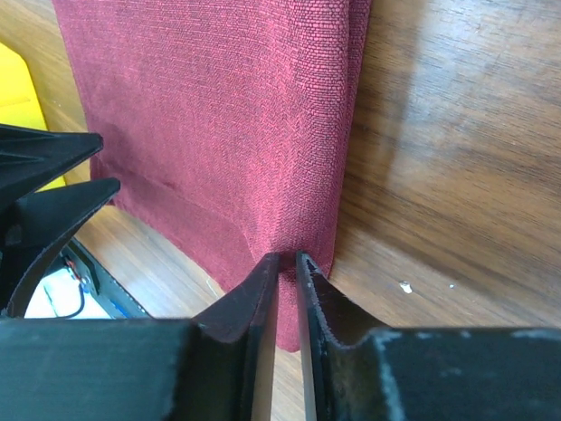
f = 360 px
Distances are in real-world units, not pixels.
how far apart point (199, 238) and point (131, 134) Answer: That's roughly 8.9 cm.
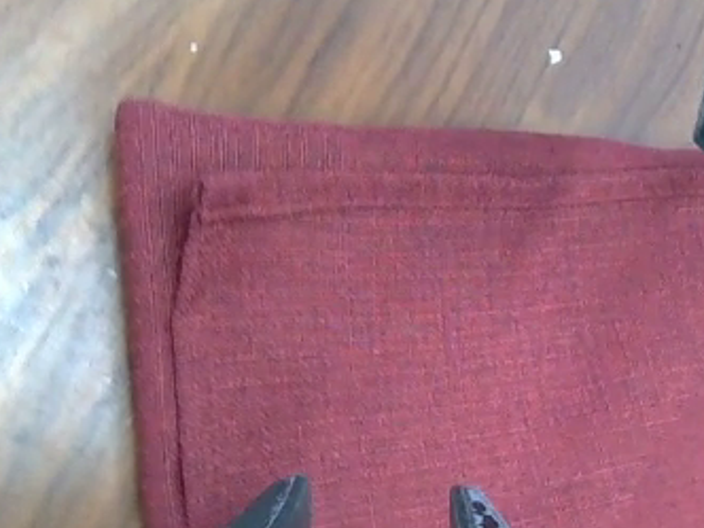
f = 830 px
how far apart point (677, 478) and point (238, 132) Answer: That's roughly 17.1 cm.
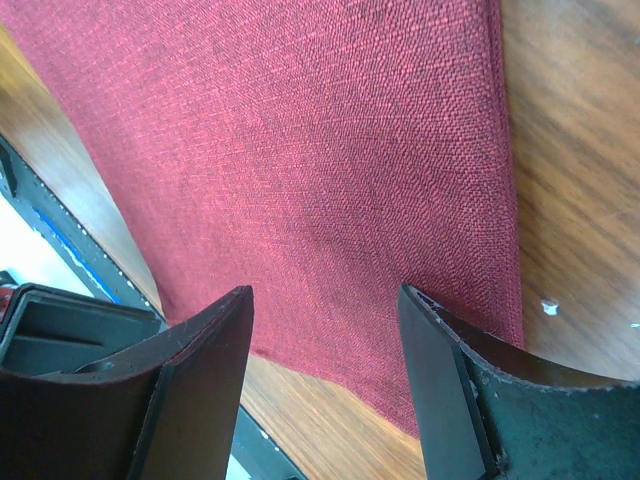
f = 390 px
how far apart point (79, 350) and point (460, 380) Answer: That's roughly 23.7 cm.
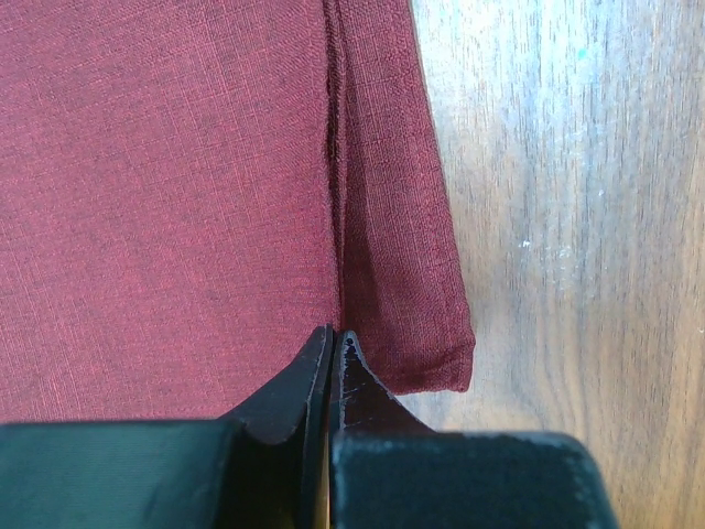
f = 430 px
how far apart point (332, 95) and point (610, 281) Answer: That's roughly 12.3 cm.
